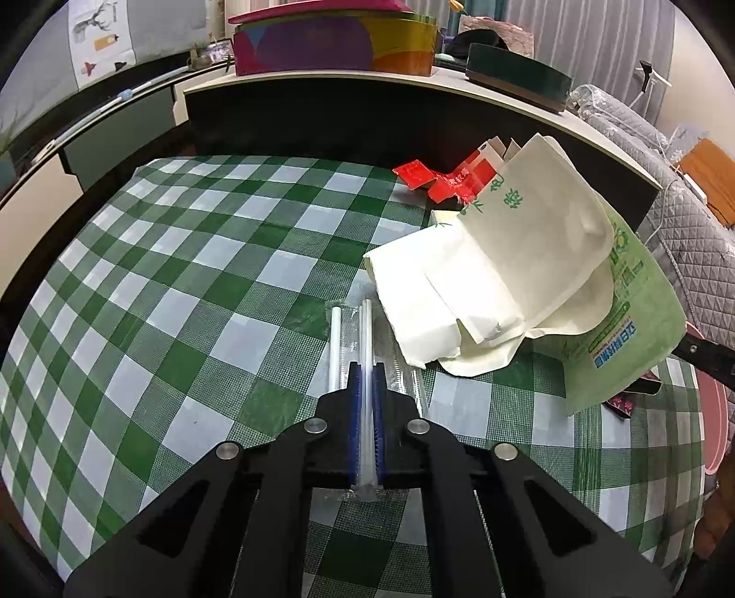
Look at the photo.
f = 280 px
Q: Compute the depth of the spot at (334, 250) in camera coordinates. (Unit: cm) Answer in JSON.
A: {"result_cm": 19.1}
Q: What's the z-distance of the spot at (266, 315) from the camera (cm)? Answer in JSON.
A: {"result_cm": 15.5}
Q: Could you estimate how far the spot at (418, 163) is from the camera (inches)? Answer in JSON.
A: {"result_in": 8.7}
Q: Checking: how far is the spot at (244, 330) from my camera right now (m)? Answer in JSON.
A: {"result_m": 0.148}
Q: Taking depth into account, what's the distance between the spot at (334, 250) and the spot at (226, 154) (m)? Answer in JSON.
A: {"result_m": 0.245}
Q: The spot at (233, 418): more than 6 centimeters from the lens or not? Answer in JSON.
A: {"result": true}
